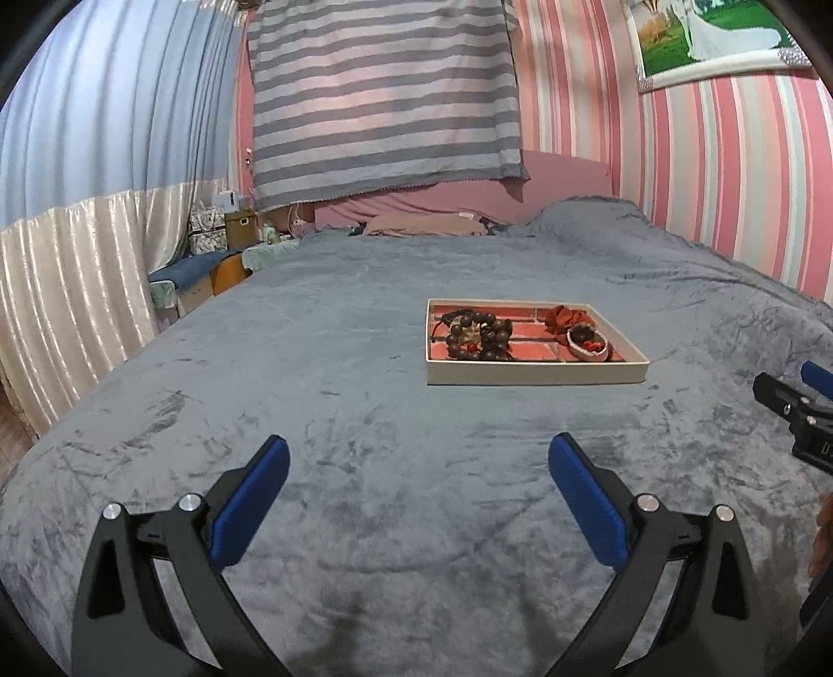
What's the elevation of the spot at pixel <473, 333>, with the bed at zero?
0.9 inches
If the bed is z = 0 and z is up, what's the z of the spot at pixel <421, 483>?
0.0 inches
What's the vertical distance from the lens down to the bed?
9.1 inches
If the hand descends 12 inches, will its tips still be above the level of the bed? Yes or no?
no
